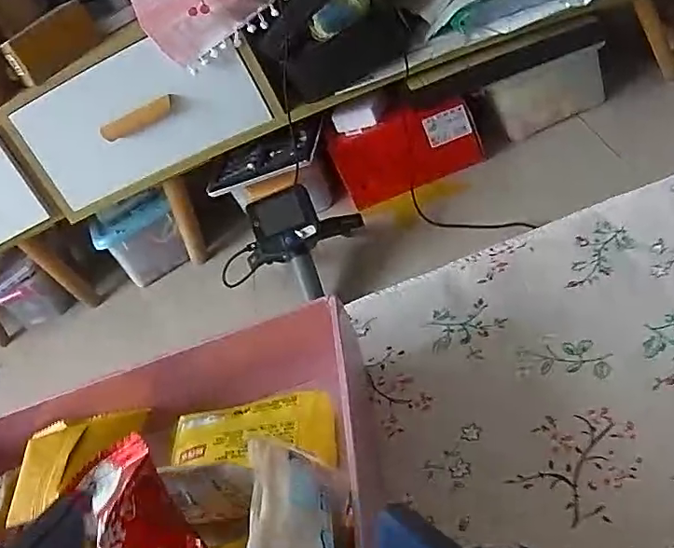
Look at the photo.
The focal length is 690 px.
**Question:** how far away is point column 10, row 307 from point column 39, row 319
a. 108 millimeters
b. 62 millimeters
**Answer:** b. 62 millimeters

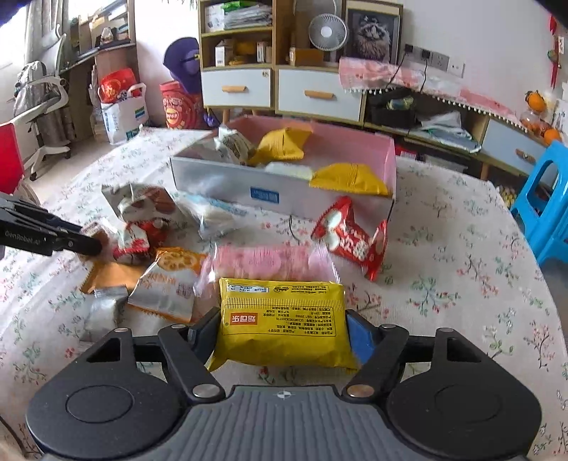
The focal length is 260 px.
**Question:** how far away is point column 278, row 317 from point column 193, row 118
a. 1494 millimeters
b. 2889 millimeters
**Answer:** a. 1494 millimeters

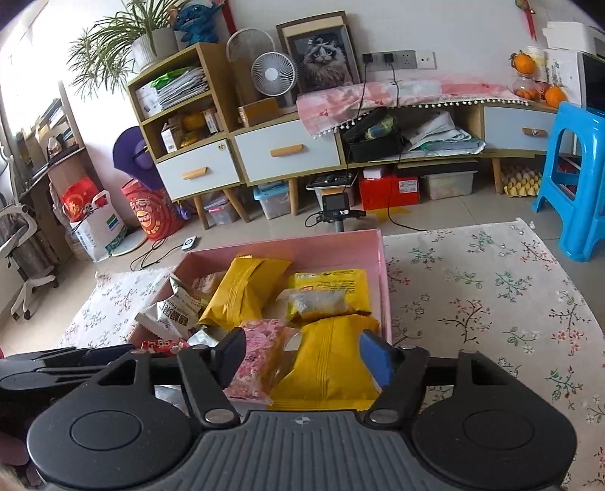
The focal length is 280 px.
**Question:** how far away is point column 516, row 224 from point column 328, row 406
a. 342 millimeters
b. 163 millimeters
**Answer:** a. 342 millimeters

